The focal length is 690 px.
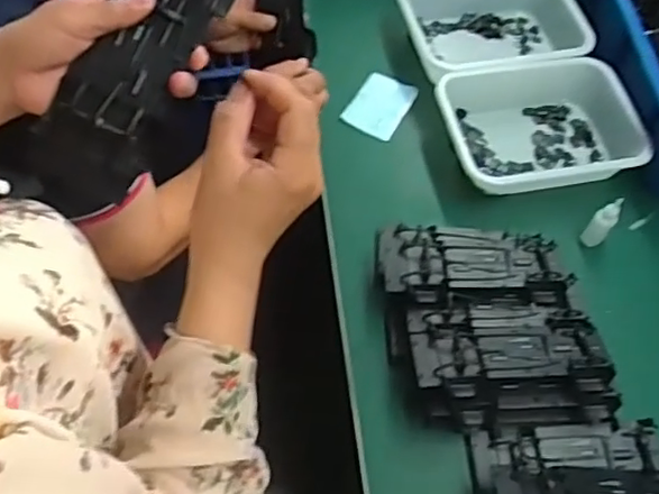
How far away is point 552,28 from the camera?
0.998 metres

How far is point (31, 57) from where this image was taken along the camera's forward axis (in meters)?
0.469

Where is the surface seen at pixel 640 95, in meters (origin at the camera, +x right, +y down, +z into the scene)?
(0.398, -0.193, 0.866)

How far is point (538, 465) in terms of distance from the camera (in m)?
0.653

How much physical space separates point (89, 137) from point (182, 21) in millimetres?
103

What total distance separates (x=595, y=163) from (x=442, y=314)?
325 mm

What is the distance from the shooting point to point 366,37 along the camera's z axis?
3.264 feet

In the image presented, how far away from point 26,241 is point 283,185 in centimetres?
14.7

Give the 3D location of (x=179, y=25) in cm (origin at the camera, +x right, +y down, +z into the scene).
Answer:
(-10.5, -15.5, 48.9)

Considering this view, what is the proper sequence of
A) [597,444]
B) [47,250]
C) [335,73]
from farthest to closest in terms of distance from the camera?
[335,73]
[597,444]
[47,250]

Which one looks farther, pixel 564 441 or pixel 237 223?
pixel 564 441

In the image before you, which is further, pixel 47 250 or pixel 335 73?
pixel 335 73

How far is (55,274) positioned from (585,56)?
0.775 m

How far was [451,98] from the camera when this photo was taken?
0.911 metres

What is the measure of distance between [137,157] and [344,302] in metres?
0.340

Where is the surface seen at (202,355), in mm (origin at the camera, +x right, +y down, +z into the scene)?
(-76, 65, 419)

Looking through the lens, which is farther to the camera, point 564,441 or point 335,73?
point 335,73

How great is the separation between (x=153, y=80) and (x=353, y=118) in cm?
45.0

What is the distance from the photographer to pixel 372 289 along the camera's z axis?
30.95 inches

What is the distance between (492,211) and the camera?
88.8 cm

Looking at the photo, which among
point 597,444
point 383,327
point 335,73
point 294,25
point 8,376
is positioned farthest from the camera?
point 335,73

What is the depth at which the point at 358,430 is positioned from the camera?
0.704m

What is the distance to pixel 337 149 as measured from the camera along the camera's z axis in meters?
0.896
